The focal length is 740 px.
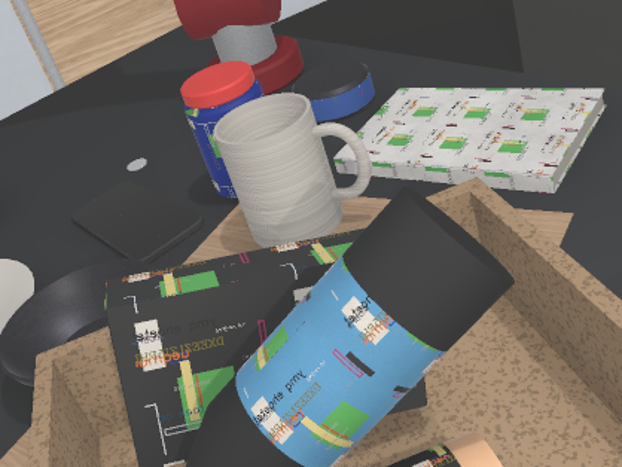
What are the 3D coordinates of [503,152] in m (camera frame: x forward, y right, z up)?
(0.610, 0.154, 0.066)

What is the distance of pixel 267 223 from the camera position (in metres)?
0.59

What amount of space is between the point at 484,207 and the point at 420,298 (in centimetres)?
17.5

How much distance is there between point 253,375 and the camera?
331 millimetres

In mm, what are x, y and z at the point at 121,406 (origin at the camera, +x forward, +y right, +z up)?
(478, -123, -112)

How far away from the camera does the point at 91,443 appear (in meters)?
0.46

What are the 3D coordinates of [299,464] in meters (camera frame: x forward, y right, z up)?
(0.324, -0.005, -0.098)

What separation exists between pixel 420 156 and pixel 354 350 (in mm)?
357

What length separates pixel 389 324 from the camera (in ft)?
1.00

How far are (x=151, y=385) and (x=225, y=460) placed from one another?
69mm

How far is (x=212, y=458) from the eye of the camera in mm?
333

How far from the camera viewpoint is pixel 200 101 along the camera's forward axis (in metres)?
0.63

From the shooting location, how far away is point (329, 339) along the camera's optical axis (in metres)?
0.31

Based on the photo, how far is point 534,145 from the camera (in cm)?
60.6

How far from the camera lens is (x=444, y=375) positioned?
1.495 ft
